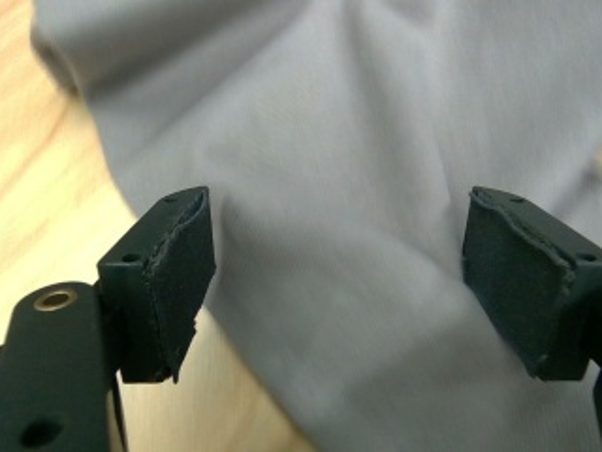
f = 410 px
Query: Could you check which is nearer to the camera, pixel x=446, y=72 or pixel x=508, y=243?
Result: Pixel x=508, y=243
Query: Which is further off, pixel x=117, y=129 or pixel x=369, y=264?
Result: Pixel x=117, y=129
Query: quick q: pixel x=345, y=226 under 40 mm from the cam?
Result: No
Query: How much distance separates the camera from pixel x=260, y=98?
Result: 123 mm
Query: If I'm looking through this camera, how far away is pixel x=36, y=258?
Result: 124 mm
Query: Please compute the straight-line distance between pixel x=345, y=226 and pixel x=369, y=264.
Result: 11 mm
